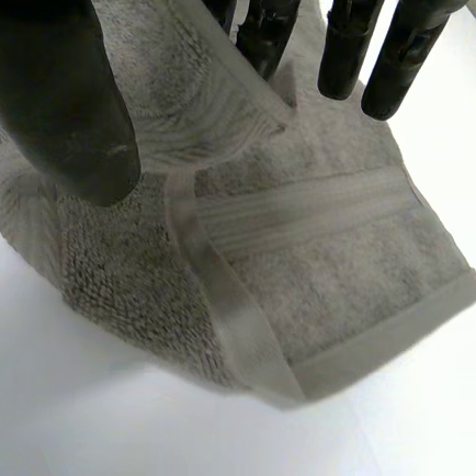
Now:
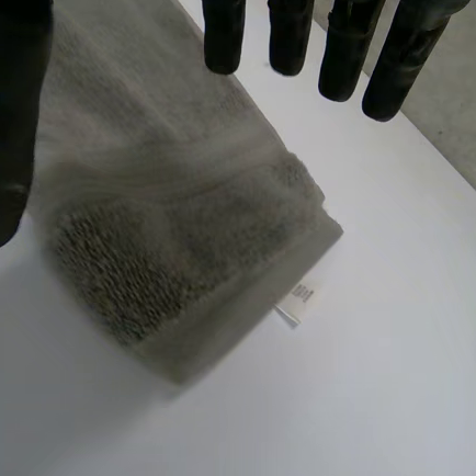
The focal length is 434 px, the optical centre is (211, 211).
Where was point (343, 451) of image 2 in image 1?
out of view
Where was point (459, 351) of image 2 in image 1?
out of view
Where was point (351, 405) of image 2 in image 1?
out of view
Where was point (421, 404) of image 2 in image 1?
out of view
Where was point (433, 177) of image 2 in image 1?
out of view
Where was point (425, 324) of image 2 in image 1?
out of view
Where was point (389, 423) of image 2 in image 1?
out of view
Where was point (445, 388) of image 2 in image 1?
out of view
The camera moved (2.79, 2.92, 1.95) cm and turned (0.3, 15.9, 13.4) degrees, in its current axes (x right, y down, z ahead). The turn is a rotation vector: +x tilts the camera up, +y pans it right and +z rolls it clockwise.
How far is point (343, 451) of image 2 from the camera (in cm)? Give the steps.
Same point in image 1: out of view, so can't triangulate
Depth by eye ≈ 20.4 cm
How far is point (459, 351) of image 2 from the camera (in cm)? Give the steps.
Same point in image 1: out of view, so can't triangulate
Depth by eye ≈ 31.3 cm
